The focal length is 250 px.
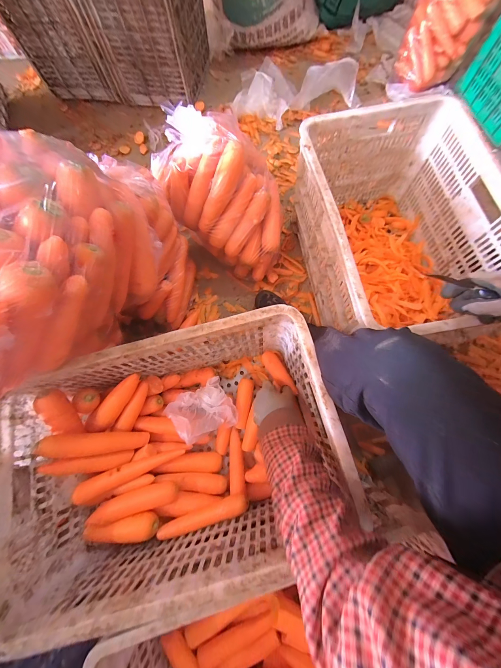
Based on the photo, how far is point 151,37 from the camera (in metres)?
0.766

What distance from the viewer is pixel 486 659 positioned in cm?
14.0

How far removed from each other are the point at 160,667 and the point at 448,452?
58.0 cm

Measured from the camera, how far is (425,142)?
64.9 cm

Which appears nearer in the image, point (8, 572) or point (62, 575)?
point (8, 572)

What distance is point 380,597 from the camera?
18.4cm

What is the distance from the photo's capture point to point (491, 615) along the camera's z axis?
0.163 metres

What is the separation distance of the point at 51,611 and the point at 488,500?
560 mm

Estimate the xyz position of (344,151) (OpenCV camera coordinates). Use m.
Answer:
(0.239, -0.462, 0.635)

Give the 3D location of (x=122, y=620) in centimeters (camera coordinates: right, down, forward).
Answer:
(-16.0, 35.7, 31.2)

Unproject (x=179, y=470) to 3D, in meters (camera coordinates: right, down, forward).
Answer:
(-0.155, 0.297, 0.546)

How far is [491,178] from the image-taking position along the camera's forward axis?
0.500 meters

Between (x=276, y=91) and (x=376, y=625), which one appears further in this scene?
(x=276, y=91)

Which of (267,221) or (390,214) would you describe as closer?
(267,221)

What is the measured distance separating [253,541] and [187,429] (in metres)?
0.229

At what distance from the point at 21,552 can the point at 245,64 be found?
1654 millimetres

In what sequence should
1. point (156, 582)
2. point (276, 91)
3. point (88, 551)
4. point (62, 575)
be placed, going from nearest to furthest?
point (156, 582) → point (62, 575) → point (88, 551) → point (276, 91)

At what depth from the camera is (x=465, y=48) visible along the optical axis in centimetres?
82.1

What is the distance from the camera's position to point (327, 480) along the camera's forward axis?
31.4 centimetres

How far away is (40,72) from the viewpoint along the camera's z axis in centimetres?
90.9

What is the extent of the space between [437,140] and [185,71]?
84.7cm

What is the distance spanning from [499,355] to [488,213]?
37.7 centimetres

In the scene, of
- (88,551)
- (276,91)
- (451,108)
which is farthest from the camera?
(276,91)
